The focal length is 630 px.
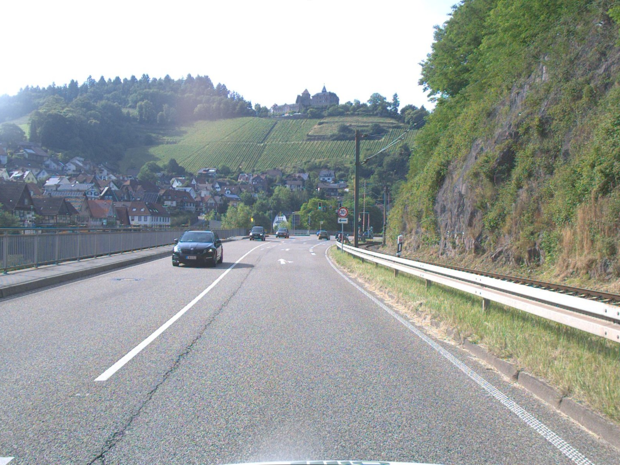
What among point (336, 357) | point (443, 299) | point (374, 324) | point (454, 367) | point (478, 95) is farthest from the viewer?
point (478, 95)

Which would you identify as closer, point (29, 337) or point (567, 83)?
point (29, 337)

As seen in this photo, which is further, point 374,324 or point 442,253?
point 442,253

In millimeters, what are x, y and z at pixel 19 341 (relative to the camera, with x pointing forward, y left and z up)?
(8819, 4099, -1469)

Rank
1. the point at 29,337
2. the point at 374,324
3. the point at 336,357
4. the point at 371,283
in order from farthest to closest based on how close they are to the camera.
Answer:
the point at 371,283
the point at 374,324
the point at 29,337
the point at 336,357

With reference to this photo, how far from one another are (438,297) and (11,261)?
41.0 feet

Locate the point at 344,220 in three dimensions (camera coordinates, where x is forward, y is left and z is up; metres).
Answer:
(36.80, -2.02, 0.68)

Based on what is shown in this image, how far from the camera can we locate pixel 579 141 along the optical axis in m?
26.4

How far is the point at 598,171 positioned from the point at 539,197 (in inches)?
240

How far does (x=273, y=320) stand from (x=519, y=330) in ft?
14.7

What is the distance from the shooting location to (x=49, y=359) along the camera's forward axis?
24.4 feet

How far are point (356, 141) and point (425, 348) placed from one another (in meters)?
31.2

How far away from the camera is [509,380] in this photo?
256 inches

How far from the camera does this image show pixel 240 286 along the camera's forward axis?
1744 centimetres

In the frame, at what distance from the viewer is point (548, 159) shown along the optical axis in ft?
95.6

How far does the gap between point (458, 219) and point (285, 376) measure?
35.0m

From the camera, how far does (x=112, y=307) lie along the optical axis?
40.8 ft

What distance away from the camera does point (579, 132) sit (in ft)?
87.0

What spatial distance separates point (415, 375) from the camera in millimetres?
6772

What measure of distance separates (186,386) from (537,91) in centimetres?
3026

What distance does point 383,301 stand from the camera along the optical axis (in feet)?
45.8

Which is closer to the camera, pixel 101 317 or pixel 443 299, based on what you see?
pixel 101 317

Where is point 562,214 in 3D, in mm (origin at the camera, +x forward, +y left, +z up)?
(25504, -10254, 691)
